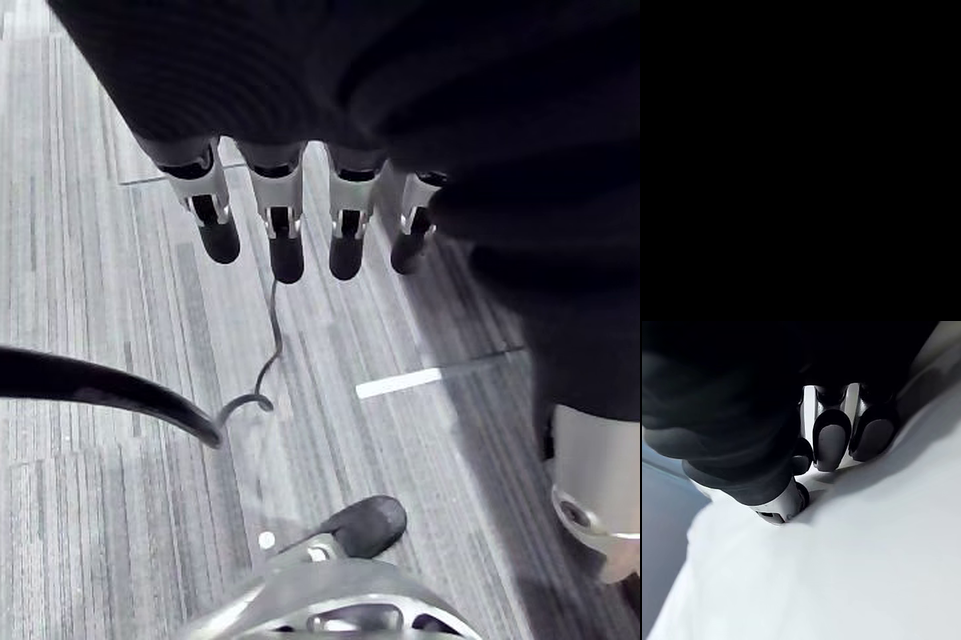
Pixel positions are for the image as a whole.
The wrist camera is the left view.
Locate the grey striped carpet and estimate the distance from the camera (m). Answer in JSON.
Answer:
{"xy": [58, 332], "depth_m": 0.652}

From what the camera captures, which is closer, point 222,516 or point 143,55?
point 143,55

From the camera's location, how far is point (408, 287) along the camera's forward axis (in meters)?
0.67

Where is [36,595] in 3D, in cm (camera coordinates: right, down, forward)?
(-34.8, 34.1, 52.3)

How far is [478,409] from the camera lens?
58.1cm

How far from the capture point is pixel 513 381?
595 millimetres

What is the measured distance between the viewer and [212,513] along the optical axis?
54.6 cm

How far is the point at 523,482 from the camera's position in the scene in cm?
53.7

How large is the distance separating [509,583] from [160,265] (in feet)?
2.27

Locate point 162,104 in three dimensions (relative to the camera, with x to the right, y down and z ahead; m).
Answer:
(-0.029, -0.040, 0.079)

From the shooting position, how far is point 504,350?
616 millimetres

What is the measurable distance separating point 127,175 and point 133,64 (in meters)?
0.79

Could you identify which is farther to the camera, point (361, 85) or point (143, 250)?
point (143, 250)

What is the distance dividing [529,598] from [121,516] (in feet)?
1.77

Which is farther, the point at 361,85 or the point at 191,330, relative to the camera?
the point at 191,330

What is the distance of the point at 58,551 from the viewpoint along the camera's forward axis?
0.54 meters

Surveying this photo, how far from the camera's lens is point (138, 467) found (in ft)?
1.89

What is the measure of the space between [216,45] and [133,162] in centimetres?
81.7
